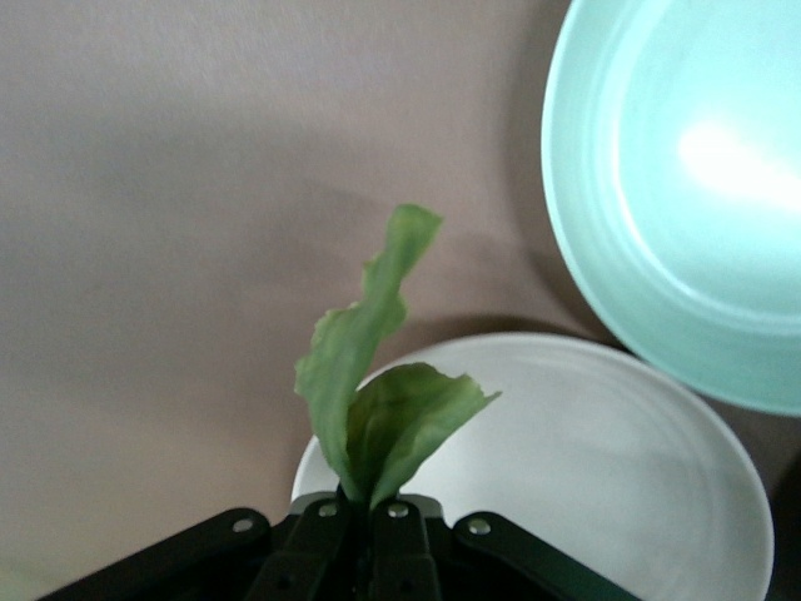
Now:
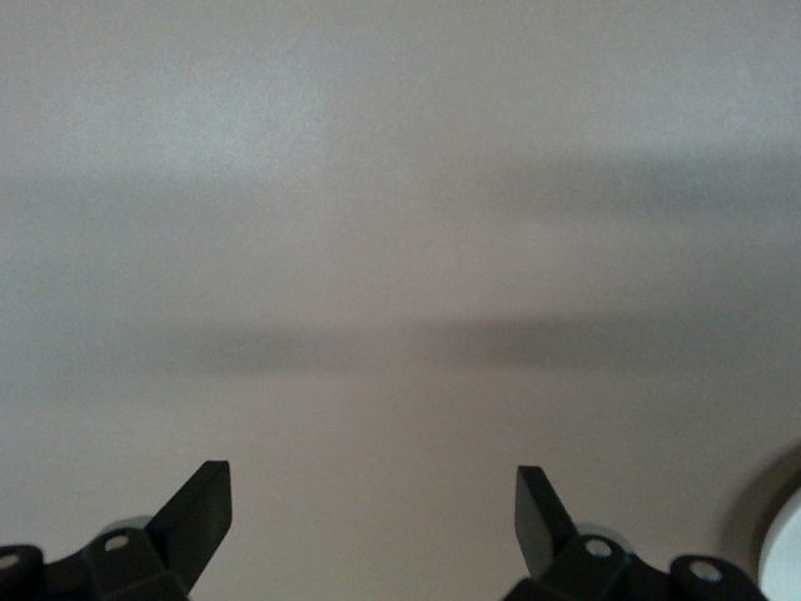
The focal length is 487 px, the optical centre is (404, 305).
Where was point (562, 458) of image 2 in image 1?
[100, 252]
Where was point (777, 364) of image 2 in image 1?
[392, 188]
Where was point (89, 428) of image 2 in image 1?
out of view
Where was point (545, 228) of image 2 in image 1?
out of view
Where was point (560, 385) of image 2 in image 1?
[101, 130]
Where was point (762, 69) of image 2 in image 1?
out of view
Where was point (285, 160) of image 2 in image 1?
out of view
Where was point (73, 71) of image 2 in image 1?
out of view
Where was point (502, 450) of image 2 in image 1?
[24, 213]
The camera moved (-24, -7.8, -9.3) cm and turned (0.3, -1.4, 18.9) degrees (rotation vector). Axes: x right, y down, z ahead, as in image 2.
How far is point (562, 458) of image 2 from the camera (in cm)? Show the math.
In image 1: (100, 252)
Lens distortion: small
Corrected for the turn = (100, 252) rotated by (-0.3, 1.4, -18.9) degrees = (116, 353)
Shift in x = 116 - 562 = -446 px
Pixels from centre = 116 - 404 = -288 px
Depth = (focal length * move right - pixels from centre * move ahead) / shift = (487 * (-24) - (-288) * (-9.3)) / (-446) = (-11688 - 2678.4) / (-446) = -14366.4 / (-446) = 32.2 cm
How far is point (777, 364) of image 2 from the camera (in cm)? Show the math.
In image 1: (392, 188)
Lens distortion: small
Corrected for the turn = (392, 188) rotated by (-0.3, 1.4, -18.9) degrees = (367, 199)
Shift in x = 367 - 777 = -410 px
Pixels from centre = 367 - 404 = -37 px
Depth = (focal length * move right - pixels from centre * move ahead) / shift = (487 * (-24) - (-37) * (-9.3)) / (-410) = (-11688 - 344.1) / (-410) = -12032.1 / (-410) = 29.3 cm
